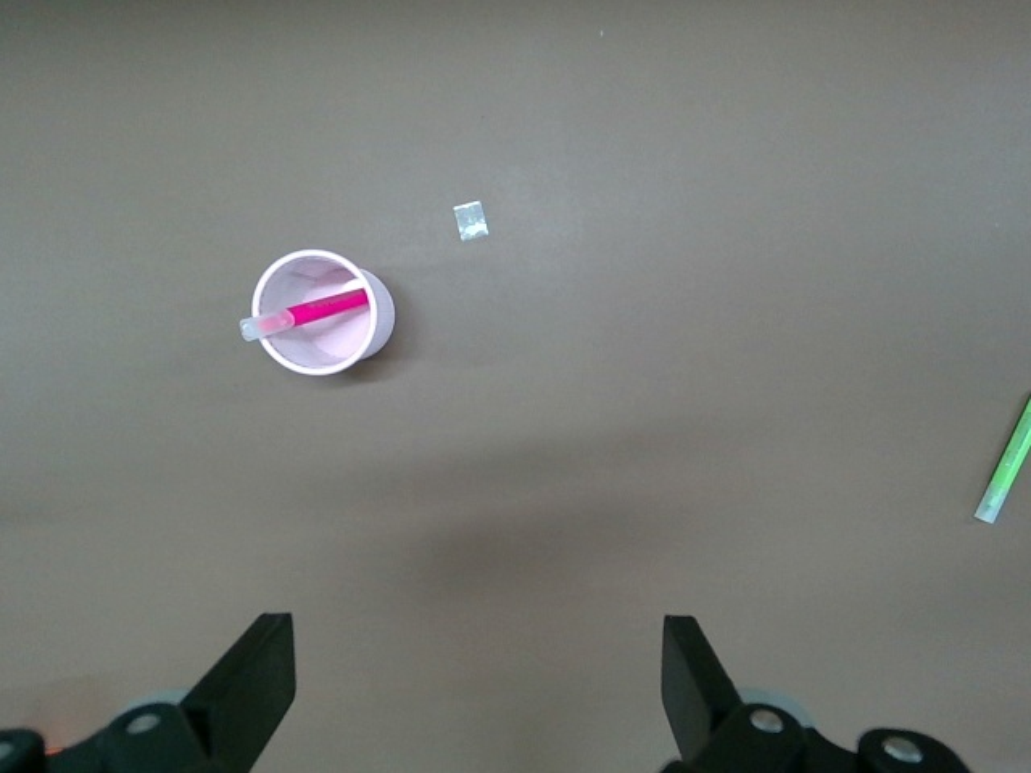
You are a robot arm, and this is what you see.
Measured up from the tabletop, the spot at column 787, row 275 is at 0.0 centimeters.
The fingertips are 39.3 centimeters off the tabletop.
